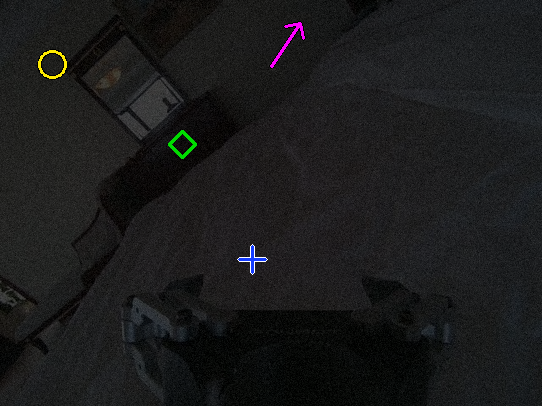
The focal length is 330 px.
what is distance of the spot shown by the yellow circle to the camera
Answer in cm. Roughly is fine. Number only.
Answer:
301
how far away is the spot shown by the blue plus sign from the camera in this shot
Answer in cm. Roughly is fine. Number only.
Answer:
52
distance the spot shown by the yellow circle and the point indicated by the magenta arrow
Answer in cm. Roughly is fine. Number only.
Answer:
233
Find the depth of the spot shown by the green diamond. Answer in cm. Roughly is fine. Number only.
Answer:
298
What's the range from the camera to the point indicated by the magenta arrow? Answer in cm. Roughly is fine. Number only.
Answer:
314
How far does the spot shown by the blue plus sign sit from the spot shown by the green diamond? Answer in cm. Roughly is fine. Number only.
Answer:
265
